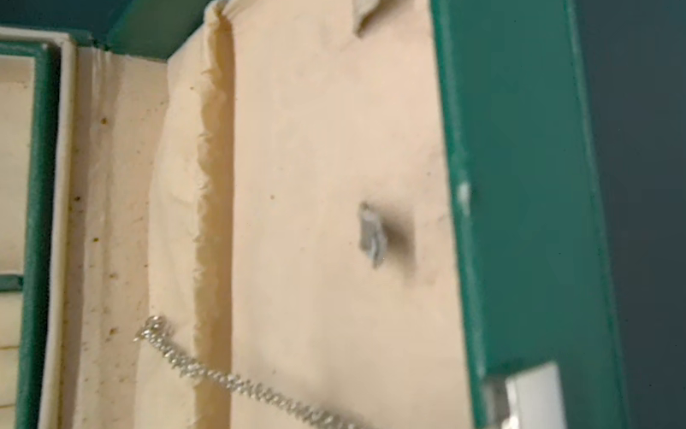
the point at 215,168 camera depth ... 17.8 cm
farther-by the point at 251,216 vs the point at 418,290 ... 6.4 cm
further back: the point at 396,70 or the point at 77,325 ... the point at 77,325
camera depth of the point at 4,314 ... 20.7 cm
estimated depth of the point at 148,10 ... 19.6 cm
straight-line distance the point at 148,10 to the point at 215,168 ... 5.5 cm
